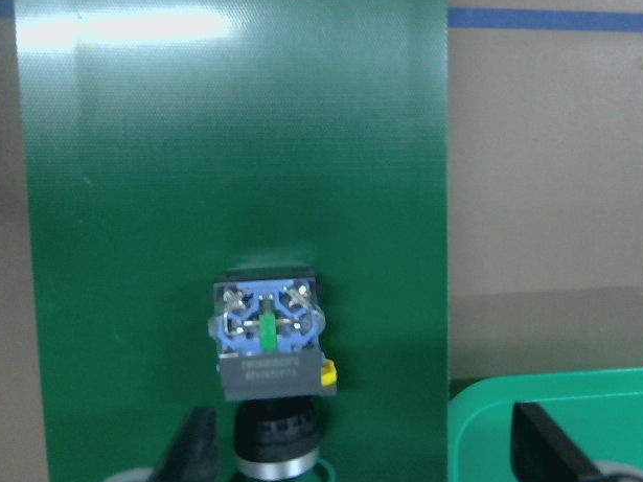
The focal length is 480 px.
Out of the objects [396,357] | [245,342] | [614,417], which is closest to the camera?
[245,342]

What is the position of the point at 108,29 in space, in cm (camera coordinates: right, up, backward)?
(-7.3, 7.3, -16.7)

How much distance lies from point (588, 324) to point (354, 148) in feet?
0.595

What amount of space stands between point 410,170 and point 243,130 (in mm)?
62

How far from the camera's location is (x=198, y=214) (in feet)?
0.571

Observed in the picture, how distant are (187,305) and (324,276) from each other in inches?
2.00

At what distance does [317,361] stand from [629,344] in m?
0.206

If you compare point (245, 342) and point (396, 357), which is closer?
point (245, 342)

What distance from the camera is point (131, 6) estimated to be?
0.167 m

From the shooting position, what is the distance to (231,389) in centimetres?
16.0

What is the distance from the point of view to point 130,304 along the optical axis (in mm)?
175

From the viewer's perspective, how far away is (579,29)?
0.251 meters

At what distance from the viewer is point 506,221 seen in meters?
0.256

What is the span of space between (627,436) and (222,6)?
300mm

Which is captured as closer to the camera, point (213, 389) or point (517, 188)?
point (213, 389)

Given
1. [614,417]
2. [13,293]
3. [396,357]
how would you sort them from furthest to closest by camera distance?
[614,417]
[13,293]
[396,357]

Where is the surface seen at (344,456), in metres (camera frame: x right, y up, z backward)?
(0.009, -0.082, -0.184)

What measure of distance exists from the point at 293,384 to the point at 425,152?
0.095 m

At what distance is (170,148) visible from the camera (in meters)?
0.172

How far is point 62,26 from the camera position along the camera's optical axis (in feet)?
0.542

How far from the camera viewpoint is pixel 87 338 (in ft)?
0.574

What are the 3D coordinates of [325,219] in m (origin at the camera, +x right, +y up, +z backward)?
(0.002, 0.008, -0.177)

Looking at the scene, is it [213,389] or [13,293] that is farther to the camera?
[13,293]
